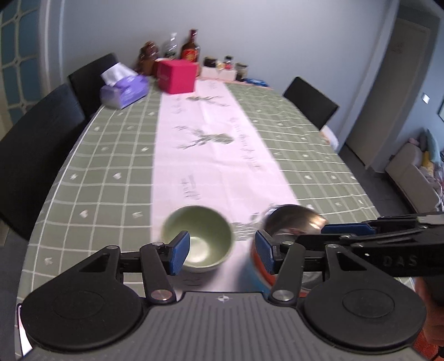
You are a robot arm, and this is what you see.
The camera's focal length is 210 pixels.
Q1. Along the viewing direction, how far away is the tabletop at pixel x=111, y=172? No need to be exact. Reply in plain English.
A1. Around 37 cm.

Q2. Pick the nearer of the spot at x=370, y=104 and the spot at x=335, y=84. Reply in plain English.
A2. The closer one is the spot at x=335, y=84.

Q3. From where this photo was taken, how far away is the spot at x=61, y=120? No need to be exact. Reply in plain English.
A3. Its depth is about 39 cm.

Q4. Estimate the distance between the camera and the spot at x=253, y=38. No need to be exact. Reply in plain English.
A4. 91 cm, roughly.

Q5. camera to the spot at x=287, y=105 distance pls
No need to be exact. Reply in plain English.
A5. About 88 cm.

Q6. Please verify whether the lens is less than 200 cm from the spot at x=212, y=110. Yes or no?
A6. Yes.

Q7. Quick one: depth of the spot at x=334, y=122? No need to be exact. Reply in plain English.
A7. Roughly 142 cm.

